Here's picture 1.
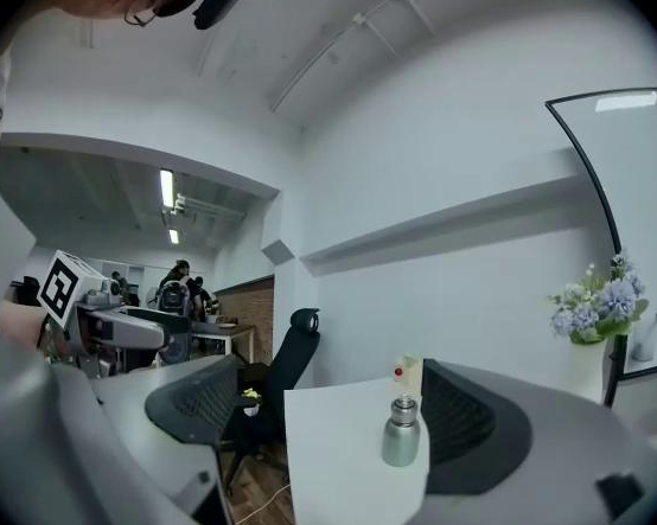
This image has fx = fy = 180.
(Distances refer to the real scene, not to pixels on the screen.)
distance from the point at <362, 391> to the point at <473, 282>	0.68m
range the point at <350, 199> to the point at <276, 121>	1.57m
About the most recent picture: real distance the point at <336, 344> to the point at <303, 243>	0.85m
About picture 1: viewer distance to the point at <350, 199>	1.17m
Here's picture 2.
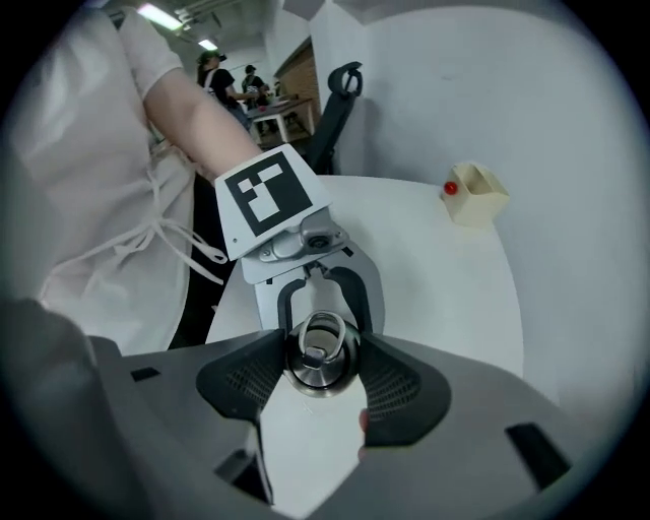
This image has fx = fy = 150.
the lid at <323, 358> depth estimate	0.08m
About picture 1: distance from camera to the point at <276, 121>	1.77m
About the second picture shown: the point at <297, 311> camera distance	0.24m
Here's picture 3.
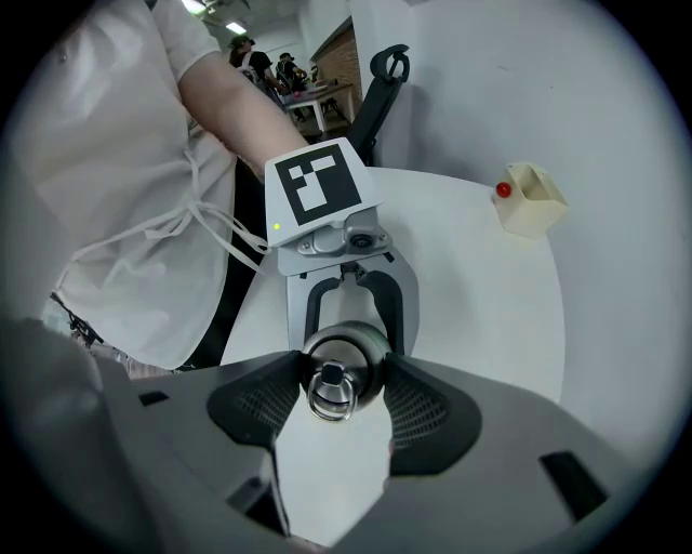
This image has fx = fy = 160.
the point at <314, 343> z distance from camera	0.10m
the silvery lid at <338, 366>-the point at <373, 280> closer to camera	the silvery lid at <338, 366>
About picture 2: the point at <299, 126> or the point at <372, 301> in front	the point at <372, 301>
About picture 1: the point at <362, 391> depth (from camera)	0.57m
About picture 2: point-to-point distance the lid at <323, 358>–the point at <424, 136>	0.84m
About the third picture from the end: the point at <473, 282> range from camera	0.69m
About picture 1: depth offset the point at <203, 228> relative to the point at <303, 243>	2.87m
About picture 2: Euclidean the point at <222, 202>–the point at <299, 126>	3.31m
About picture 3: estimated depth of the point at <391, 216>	0.30m
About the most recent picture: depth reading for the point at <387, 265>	0.14m
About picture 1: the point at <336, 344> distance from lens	1.24m
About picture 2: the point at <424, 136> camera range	0.50m
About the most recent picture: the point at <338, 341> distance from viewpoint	0.09m
